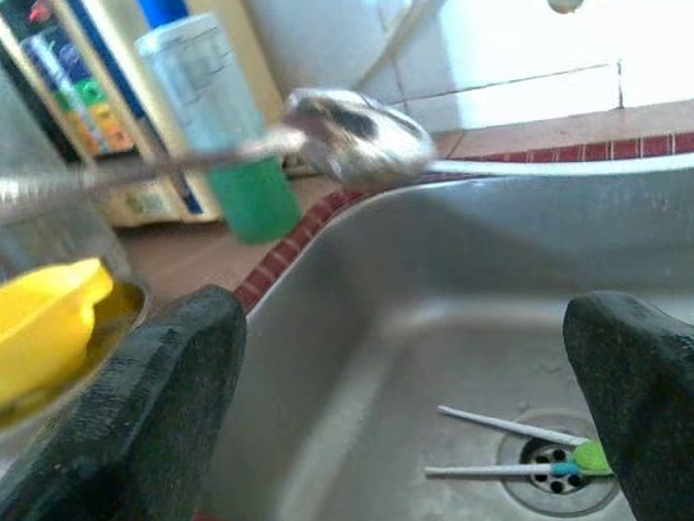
depth diff the spot at pixel (197, 198) - the green-tipped utensil near (535, 470) (metres):
0.082
straight-line distance the green-tipped utensil near (535, 470) to the spot at pixel (442, 21) (metres):
0.362
depth to the spot at pixel (540, 46) (metres):
0.407
the spot at pixel (175, 67) range from camera (metres):
0.347
camera depth of the spot at pixel (1, 317) (metres):
0.354
the spot at pixel (553, 447) distance from viewpoint (metres):
0.360
the spot at pixel (658, 211) depth from viewpoint (metres):
0.350
